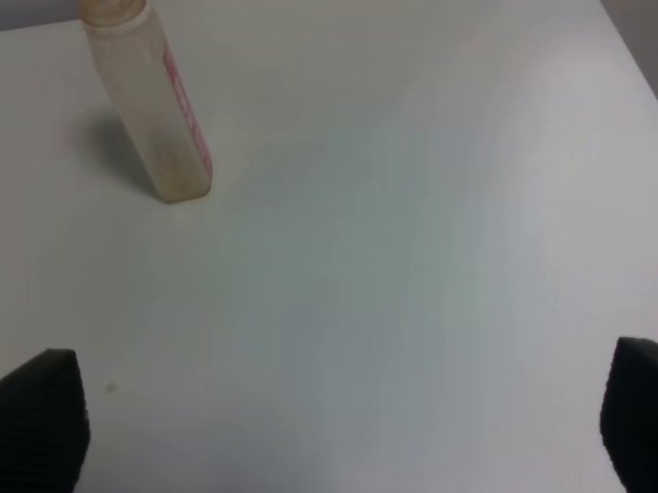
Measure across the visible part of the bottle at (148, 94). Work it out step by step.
Physical span ≈ 4.1 cm
Edge pixels: (116, 107), (181, 83)
Span in pixels = sqrt((181 - 116)^2 + (107 - 83)^2) = 69 px
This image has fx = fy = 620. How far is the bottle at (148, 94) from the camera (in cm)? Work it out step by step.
Distance = focal length * physical span / span in pixels = 620 * 4.1 / 69 = 36.8 cm
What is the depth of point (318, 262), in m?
0.395
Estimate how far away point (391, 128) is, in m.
0.464
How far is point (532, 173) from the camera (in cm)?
42.6
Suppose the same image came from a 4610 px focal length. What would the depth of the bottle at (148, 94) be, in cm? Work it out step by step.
Distance = focal length * physical span / span in pixels = 4610 * 4.1 / 69 = 273.9 cm
